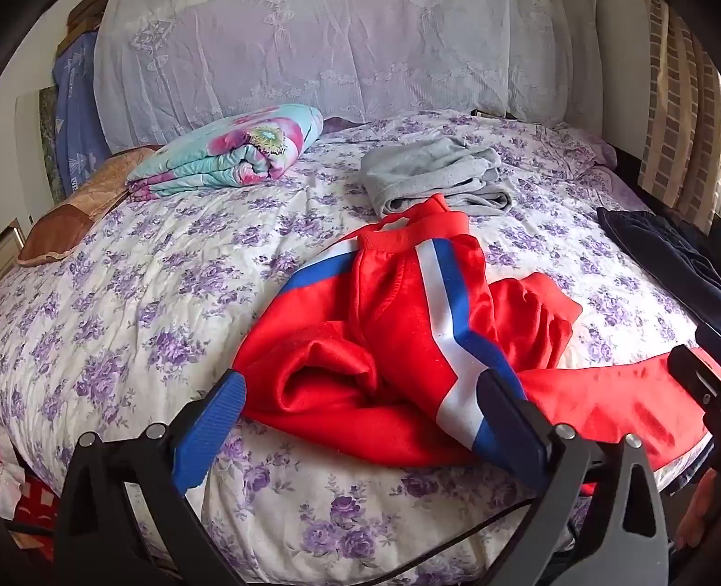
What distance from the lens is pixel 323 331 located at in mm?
196

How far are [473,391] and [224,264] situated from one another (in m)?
0.272

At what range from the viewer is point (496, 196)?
40.4cm

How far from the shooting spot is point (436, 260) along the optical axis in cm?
24.6

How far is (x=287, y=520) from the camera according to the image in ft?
0.400

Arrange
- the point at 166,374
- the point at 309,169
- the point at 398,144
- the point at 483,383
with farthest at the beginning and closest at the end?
1. the point at 398,144
2. the point at 309,169
3. the point at 166,374
4. the point at 483,383

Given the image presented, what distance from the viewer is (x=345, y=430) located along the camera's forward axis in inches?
5.64

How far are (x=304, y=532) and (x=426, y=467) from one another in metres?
0.083

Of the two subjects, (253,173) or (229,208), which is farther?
(253,173)

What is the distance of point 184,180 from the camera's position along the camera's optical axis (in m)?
0.499

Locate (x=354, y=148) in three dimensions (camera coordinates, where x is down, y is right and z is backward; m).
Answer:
(-0.384, -0.015, -0.686)

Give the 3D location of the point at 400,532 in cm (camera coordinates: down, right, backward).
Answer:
(13.5, 2.3, -11.6)

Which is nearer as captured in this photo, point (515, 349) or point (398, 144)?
point (515, 349)

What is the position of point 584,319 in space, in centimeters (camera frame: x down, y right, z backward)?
(2.8, 23.7, -23.0)

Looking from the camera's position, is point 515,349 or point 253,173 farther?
point 253,173

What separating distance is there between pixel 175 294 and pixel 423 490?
287 millimetres

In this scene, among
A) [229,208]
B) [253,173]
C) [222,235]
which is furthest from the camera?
[253,173]

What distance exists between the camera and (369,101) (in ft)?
2.411

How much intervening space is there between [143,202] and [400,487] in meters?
0.730

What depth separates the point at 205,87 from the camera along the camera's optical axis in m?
0.648

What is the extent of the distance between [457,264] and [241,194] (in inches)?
15.94

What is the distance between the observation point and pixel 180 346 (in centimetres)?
20.1

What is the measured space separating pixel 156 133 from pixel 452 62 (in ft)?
3.403
